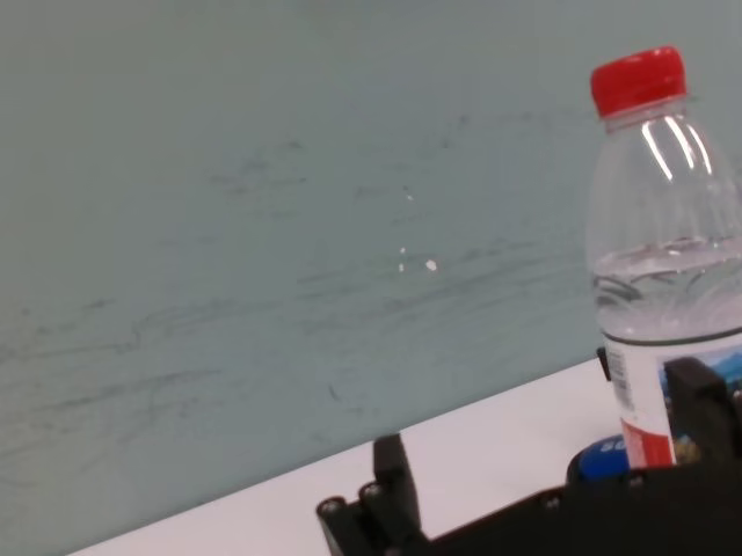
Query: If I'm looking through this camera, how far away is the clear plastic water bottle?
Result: Its depth is about 248 millimetres.
